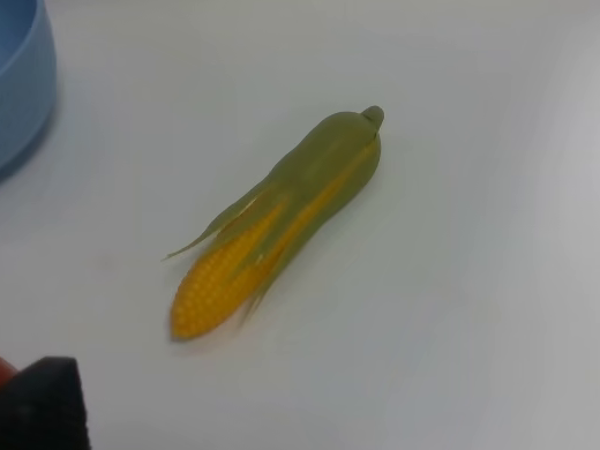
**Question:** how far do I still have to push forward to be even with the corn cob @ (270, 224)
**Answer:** 28.2 cm

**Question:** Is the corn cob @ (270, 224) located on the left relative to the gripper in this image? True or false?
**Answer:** True

